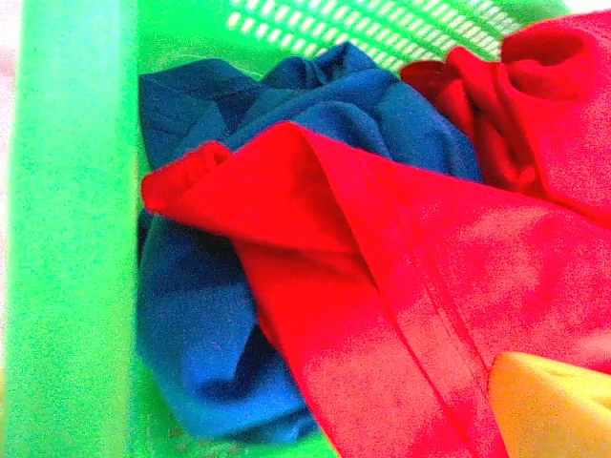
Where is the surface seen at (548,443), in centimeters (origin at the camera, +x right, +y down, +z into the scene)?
(5.0, 4.2, 7.4)

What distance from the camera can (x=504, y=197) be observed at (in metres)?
0.137

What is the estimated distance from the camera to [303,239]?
0.118 metres

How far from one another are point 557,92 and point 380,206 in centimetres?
9.7

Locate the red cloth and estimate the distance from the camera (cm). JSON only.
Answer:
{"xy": [400, 287], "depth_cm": 12.1}

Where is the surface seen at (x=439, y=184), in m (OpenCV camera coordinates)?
(0.049, -0.017, 0.131)

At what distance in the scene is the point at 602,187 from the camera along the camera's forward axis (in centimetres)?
14.6

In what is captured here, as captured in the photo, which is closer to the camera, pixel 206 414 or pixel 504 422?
pixel 504 422

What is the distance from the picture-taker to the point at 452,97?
0.561 feet

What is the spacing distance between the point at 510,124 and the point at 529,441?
0.408ft

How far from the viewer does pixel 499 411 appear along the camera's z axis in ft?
0.298

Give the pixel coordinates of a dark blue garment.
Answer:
(200, 315)

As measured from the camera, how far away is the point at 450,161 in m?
0.150

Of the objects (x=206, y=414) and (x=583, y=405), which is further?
(x=206, y=414)

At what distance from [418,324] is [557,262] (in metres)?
0.062

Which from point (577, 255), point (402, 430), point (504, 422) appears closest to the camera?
point (504, 422)

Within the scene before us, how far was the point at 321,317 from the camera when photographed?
12.0cm

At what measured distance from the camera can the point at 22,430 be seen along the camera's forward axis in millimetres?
65

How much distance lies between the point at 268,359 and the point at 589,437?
87mm
